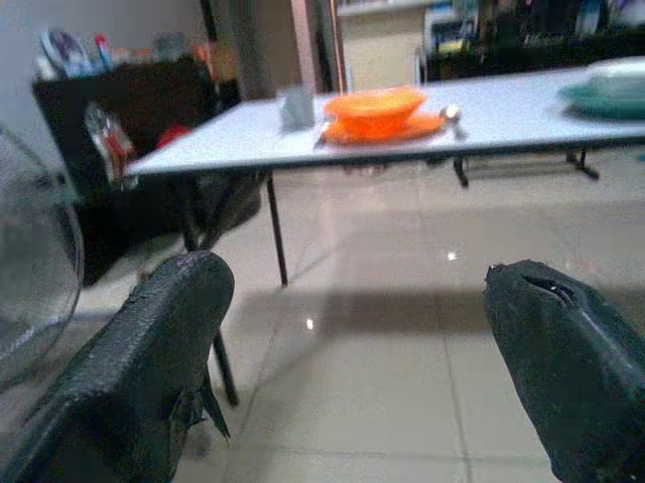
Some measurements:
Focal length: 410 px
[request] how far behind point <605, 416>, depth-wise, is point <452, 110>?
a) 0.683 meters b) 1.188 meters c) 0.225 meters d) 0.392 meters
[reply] a
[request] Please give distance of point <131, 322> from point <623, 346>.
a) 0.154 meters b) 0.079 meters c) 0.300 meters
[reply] b
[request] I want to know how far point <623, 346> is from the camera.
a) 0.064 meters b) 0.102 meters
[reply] a
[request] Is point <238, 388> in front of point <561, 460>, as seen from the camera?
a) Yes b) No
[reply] b
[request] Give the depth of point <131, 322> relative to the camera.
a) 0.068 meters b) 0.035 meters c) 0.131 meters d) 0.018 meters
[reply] a
